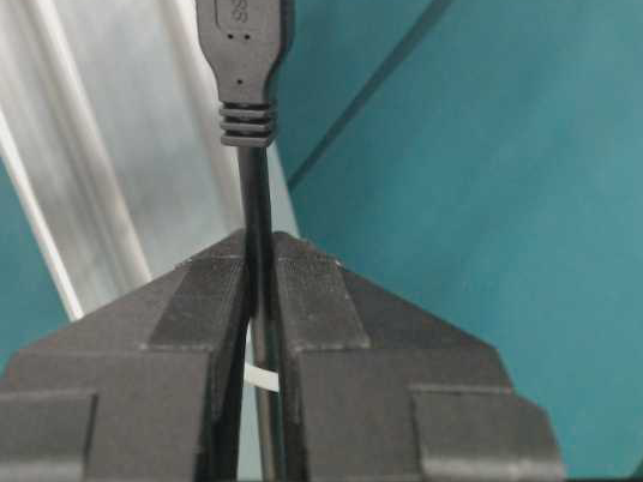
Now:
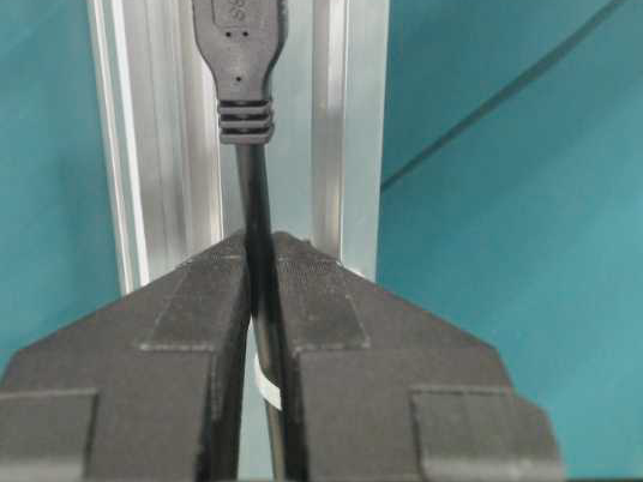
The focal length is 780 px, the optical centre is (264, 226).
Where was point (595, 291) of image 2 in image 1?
[557, 223]
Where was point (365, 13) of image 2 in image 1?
hidden
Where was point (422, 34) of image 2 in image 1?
[299, 14]
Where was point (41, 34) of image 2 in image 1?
out of view
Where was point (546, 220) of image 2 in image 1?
[482, 163]
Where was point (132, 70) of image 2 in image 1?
[4, 107]
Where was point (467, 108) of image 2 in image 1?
[366, 74]
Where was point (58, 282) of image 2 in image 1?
[8, 329]
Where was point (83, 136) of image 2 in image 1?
out of view
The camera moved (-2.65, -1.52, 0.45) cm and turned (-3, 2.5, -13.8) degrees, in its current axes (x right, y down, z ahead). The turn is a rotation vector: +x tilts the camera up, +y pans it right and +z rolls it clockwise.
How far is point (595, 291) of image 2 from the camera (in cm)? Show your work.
Match in image 1: (557, 223)
Lens distortion: small
Without the rotation = (557, 223) rotated by (3, -2.5, 13.8) degrees = (516, 248)
Disparity in x = 516 - 595 = -79 px
Pixels from centre = 516 - 264 = 252 px
Depth = (focal length * move right - pixels from centre * move ahead) / disparity = (780 * (-2.65) - 252 * 0.45) / (-79) = (-2067 - 113.4) / (-79) = -2180.4 / (-79) = 27.6 cm
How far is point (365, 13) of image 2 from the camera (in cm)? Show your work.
Match in image 1: hidden, so can't triangulate
Depth: about 16.5 cm
